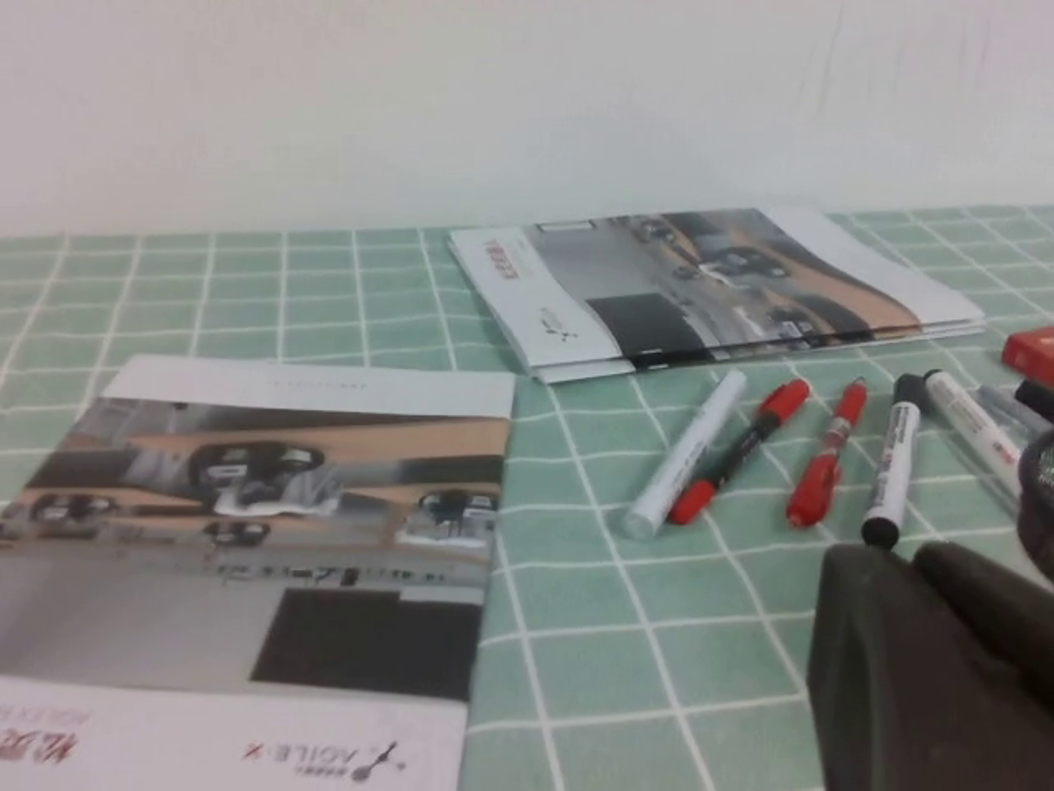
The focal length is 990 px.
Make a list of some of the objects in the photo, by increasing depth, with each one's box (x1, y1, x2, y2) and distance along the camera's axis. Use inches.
white and black marker: [861, 374, 926, 549], 16.9 in
white marker: [623, 369, 746, 541], 16.9 in
red pen: [786, 377, 868, 527], 17.7 in
white marker: [926, 371, 1021, 499], 19.2 in
red pen: [669, 379, 810, 524], 20.6 in
white marker: [975, 384, 1054, 438], 21.3 in
red box: [1001, 326, 1054, 387], 22.4 in

